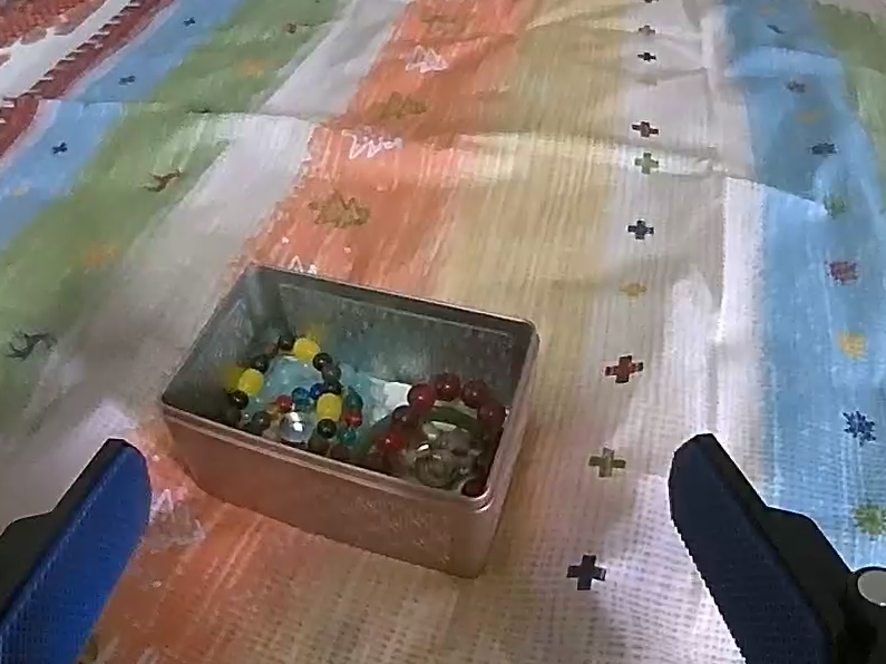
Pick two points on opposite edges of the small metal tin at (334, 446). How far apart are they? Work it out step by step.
True size ~ 11.0 cm
Endpoints: (311, 530), (377, 291)
Apparent size = sqrt((377 - 311)**2 + (530 - 291)**2) = 248 px
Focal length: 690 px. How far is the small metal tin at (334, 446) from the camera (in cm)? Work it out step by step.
Distance = focal length * true size / apparent size = 690 * 11.0 / 248 = 30.6 cm
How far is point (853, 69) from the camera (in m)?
0.55
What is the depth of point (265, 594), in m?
0.26
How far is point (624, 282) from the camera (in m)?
0.38
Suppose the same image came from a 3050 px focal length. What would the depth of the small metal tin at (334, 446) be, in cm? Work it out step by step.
Distance = focal length * true size / apparent size = 3050 * 11.0 / 248 = 135.3 cm
